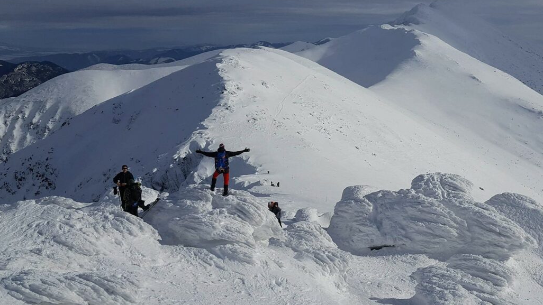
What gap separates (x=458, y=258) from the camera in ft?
46.8

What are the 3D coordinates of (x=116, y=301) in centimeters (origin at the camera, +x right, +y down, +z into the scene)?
(-303, 296, 967)

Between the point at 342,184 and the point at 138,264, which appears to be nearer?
the point at 138,264

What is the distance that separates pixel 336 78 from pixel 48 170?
133 ft

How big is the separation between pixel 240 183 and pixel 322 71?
180 ft

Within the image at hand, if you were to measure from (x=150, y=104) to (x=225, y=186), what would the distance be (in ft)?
118

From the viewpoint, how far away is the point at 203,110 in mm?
40366

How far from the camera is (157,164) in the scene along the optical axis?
3287 centimetres

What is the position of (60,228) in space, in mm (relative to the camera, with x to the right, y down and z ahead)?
(-5273, 1921, 12487)

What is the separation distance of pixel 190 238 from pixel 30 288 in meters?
4.45

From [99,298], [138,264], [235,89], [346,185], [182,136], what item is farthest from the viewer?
[235,89]

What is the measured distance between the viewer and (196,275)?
11568 millimetres

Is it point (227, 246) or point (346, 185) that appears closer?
point (227, 246)

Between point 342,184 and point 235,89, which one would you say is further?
point 235,89

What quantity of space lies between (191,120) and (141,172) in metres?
7.31

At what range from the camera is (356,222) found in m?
16.2

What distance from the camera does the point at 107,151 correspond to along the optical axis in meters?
45.3

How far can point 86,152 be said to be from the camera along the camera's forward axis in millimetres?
49001

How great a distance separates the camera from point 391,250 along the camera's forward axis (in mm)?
15347

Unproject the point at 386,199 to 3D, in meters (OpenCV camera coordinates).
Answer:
(4.35, 1.78, 17.18)

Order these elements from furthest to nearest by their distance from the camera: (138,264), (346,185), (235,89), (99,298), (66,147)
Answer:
(66,147), (235,89), (346,185), (138,264), (99,298)

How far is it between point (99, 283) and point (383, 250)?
910 centimetres

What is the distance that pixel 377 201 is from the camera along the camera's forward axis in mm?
17227
